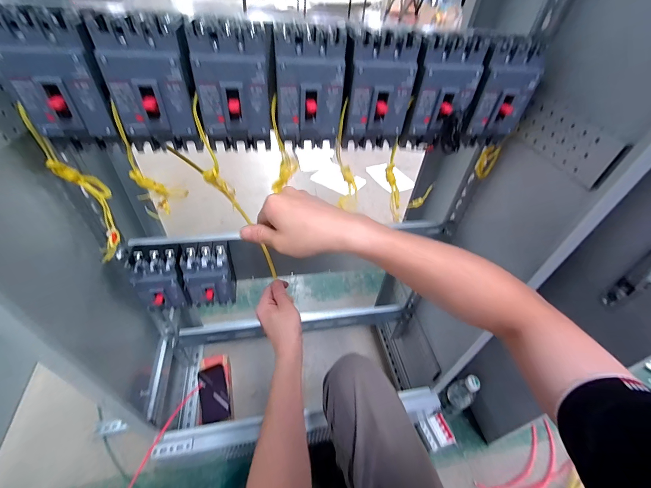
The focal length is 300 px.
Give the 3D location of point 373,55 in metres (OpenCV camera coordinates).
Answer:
(0.054, -0.210, 0.328)

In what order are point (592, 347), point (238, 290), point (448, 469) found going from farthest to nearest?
1. point (238, 290)
2. point (448, 469)
3. point (592, 347)

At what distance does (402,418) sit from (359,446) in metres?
0.09

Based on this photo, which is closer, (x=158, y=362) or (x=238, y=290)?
(x=158, y=362)

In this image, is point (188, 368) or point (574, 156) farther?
point (188, 368)

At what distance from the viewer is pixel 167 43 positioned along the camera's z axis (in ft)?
0.94

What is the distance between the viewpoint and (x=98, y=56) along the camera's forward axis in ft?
0.91

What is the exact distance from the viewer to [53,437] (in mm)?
746

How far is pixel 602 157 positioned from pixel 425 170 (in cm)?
36.9

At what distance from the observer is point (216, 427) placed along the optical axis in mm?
683

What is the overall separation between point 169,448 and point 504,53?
0.90 m

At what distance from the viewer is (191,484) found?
0.73m

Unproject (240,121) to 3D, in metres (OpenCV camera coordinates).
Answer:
(-0.097, -0.141, 0.338)

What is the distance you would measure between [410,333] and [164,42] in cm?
88.1

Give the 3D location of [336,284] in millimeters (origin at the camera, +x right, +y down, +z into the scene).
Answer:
(44, 166, 1216)

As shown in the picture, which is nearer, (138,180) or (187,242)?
(138,180)

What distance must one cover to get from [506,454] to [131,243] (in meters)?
1.08

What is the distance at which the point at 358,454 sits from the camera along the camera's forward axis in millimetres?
466

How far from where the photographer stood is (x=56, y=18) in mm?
269

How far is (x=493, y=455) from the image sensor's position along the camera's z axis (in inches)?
33.38

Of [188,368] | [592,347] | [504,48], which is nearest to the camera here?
[592,347]

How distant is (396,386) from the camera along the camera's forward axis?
957 millimetres

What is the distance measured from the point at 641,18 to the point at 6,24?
65.8 centimetres
